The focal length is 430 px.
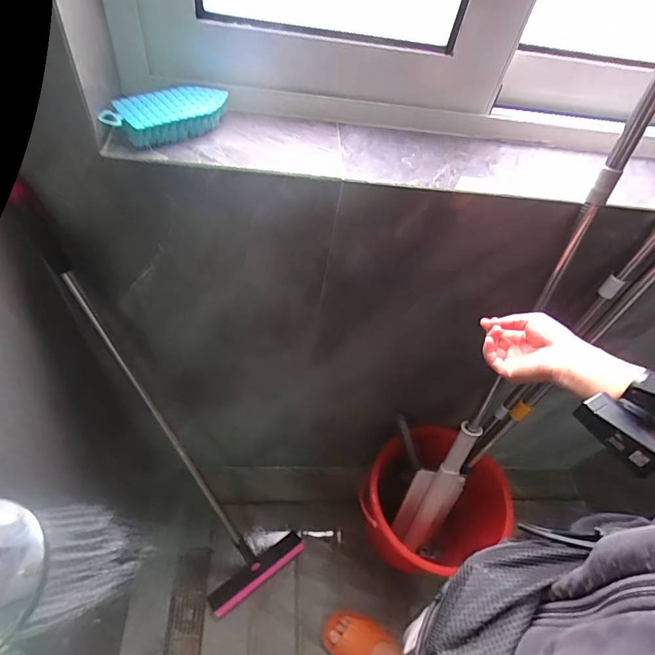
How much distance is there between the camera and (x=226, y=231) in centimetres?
54.8

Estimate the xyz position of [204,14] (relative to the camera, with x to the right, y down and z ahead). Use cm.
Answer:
(-13.6, -34.4, 47.2)

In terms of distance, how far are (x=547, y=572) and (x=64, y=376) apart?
2.132ft

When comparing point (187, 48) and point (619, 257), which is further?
point (619, 257)

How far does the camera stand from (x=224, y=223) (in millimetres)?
538

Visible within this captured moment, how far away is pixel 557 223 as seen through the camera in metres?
0.56

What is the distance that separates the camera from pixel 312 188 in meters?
0.50

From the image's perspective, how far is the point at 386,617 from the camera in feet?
3.55

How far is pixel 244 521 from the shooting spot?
46.78 inches

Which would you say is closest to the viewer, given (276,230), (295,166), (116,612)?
(295,166)

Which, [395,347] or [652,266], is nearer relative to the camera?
[652,266]

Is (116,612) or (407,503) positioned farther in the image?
(407,503)

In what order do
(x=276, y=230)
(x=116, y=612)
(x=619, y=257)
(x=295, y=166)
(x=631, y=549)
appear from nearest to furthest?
(x=631, y=549), (x=295, y=166), (x=276, y=230), (x=619, y=257), (x=116, y=612)

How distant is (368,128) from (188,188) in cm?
25.0

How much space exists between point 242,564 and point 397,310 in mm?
787

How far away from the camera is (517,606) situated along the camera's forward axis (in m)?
0.33

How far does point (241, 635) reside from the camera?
1.02 metres

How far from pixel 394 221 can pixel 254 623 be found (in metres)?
1.01

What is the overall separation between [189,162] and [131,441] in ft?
2.31

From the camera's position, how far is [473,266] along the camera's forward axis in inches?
24.32

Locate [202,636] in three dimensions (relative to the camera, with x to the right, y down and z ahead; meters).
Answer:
(-0.294, 0.730, 1.013)

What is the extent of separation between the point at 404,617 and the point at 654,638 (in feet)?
3.54

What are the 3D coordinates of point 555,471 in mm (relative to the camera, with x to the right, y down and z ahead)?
(729, 459, 1373)
